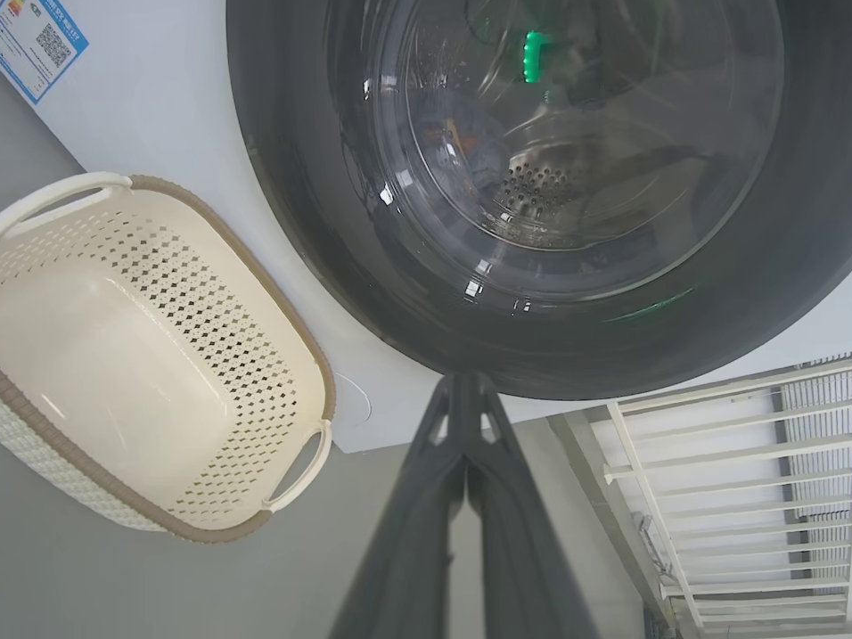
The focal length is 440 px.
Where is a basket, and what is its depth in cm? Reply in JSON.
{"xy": [126, 355], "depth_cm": 43.1}
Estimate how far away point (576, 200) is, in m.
0.370
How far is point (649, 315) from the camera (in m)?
0.366
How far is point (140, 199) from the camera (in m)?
0.357
